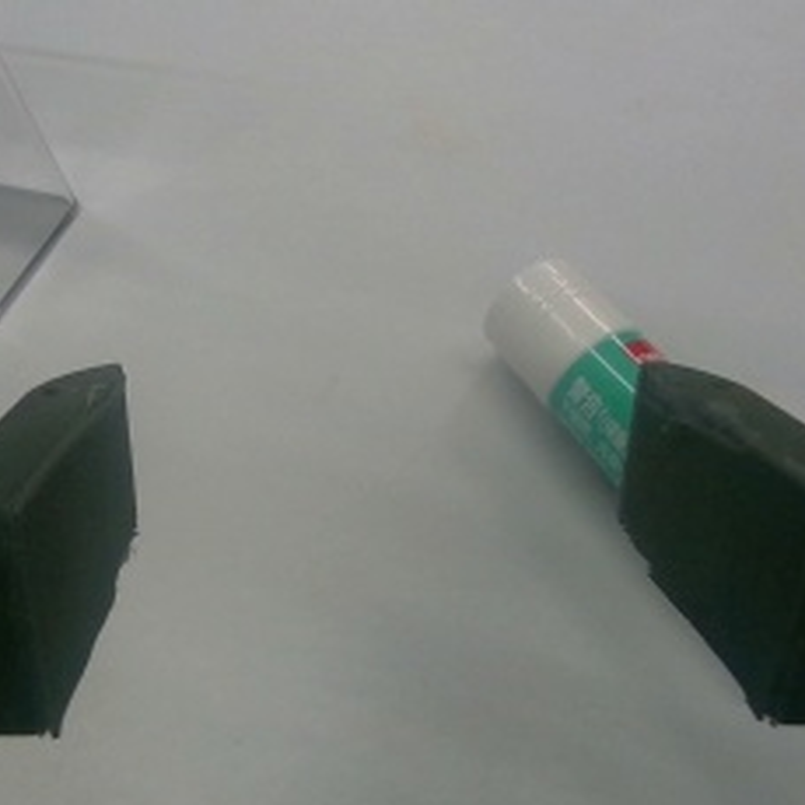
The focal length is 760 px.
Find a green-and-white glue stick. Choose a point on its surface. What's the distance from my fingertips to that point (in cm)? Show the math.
Where the fingertips would meet: pixel (384, 464), depth ≈ 11.2 cm
Green-and-white glue stick: pixel (568, 341), depth ≈ 16.2 cm
Ahead = object depth - fingertip depth = 16.2 - 11.2 = 5.0 cm
Right of the fingertips ≈ 4.3 cm
Down from the fingertips ≈ -2.3 cm
Total distance = sqrt(ahead^2 + right^2 + down^2) = sqrt(5.0^2 + 4.3^2 + (-2.3)^2) = 7.0 cm
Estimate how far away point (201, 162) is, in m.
0.248
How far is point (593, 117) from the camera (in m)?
0.234
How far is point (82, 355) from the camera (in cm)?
21.1
